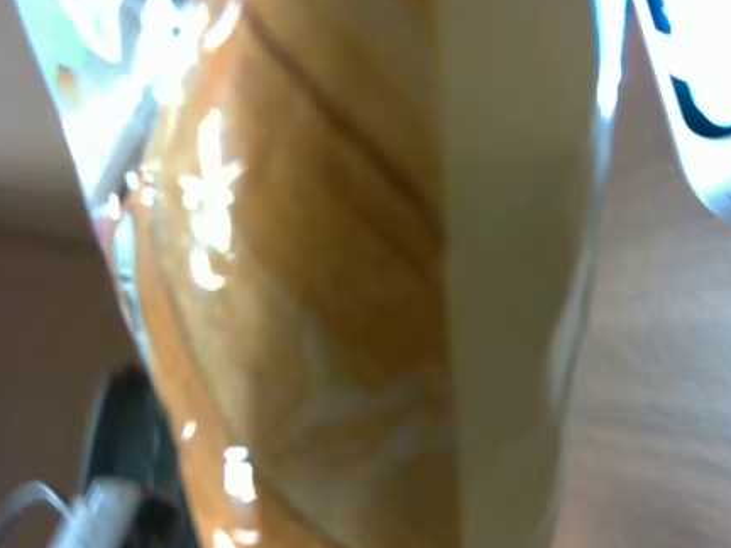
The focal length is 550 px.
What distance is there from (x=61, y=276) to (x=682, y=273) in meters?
0.84

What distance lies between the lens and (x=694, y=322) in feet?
0.76

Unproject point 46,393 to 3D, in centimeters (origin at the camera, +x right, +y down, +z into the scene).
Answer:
(-44.9, 16.9, 82.4)

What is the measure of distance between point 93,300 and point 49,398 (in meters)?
0.15

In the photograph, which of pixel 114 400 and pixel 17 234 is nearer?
pixel 114 400

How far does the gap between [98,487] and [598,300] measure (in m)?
0.27

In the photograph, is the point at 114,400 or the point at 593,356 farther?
the point at 114,400

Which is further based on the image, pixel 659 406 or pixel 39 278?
pixel 39 278

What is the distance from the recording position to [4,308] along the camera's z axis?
0.82m

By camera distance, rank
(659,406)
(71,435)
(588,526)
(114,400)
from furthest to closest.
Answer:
(71,435)
(114,400)
(588,526)
(659,406)

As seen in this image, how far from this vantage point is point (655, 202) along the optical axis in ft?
0.86

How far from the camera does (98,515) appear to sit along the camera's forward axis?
0.869 feet

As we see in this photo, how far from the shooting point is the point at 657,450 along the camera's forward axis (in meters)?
0.24

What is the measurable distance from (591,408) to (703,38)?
19.6 centimetres

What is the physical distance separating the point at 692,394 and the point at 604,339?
62 millimetres

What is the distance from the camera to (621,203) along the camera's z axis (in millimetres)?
285

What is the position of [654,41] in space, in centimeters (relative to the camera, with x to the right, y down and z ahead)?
(9.9, -8.0, 17.7)

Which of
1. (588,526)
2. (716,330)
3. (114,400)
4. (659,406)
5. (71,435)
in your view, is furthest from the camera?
(71,435)

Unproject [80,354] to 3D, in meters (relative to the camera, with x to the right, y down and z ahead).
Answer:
(-0.412, 0.117, 0.842)

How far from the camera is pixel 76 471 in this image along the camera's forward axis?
0.82 m

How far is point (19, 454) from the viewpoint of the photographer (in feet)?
2.64

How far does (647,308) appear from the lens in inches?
10.19

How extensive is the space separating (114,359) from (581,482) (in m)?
0.75
